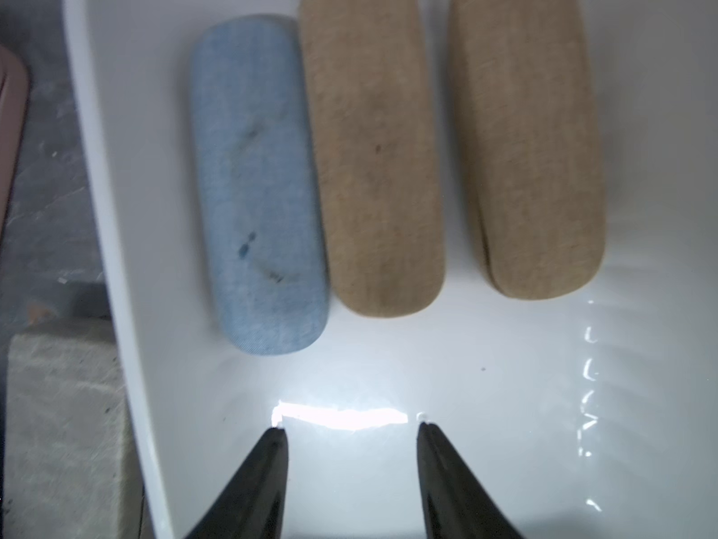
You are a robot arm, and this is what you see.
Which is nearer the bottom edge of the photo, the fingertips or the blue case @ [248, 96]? the fingertips
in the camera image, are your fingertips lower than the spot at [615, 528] no
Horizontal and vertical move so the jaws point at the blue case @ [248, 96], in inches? left 2.0, up 3.6
